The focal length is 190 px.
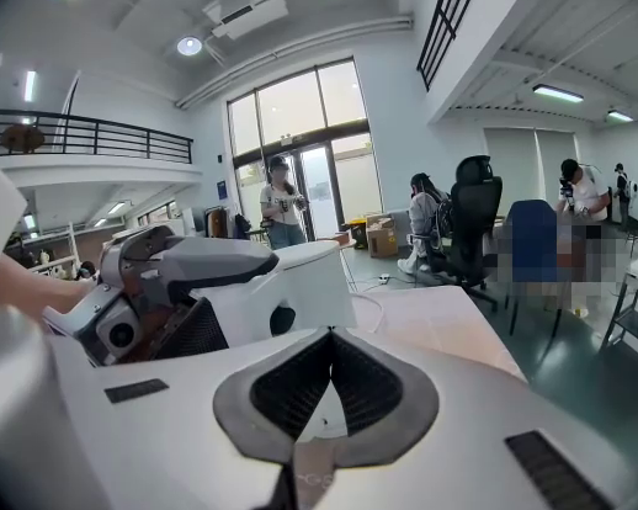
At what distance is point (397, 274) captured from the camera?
7.659 ft

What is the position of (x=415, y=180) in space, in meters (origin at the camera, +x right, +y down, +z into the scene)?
(0.835, -0.635, 1.404)

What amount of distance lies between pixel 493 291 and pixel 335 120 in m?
4.167

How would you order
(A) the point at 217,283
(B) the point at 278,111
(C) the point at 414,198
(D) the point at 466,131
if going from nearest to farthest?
(A) the point at 217,283 → (C) the point at 414,198 → (D) the point at 466,131 → (B) the point at 278,111

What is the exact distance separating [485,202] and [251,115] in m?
5.135

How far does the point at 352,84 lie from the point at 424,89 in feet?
5.170

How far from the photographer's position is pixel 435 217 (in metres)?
1.236

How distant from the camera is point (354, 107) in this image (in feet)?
10.787

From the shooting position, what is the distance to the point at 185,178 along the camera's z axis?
391.1cm

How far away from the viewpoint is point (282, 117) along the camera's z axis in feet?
12.094

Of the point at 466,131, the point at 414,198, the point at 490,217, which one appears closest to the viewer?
the point at 490,217

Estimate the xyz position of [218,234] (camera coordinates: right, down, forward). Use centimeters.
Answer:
(-231.5, -43.4, 401.2)

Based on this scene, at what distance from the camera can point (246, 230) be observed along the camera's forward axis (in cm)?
414.4

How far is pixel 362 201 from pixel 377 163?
890 mm

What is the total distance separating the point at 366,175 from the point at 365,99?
5.366 ft

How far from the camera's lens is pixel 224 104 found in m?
3.723

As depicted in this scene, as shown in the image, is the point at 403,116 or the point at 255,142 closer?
the point at 403,116

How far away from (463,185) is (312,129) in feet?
12.406

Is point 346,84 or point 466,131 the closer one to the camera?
point 466,131

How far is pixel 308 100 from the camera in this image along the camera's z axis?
3447mm

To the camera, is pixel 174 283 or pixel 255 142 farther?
pixel 255 142

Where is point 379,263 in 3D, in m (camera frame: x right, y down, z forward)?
(0.968, 0.137, 2.874)

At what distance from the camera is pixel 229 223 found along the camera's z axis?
4.058 meters
